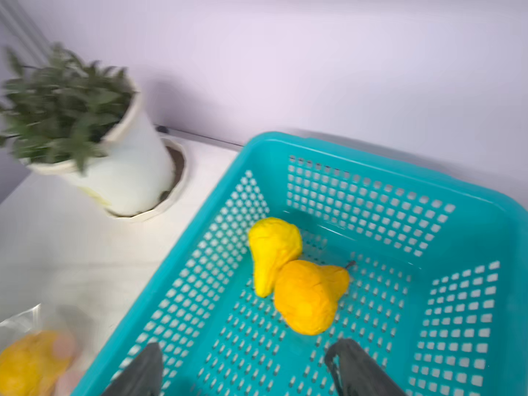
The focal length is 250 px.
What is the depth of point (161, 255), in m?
0.363
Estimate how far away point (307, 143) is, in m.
0.273
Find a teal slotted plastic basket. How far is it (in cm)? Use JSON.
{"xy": [438, 240], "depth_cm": 25.1}
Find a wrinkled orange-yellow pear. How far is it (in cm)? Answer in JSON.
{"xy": [275, 236], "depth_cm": 27.5}
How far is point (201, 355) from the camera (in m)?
0.285
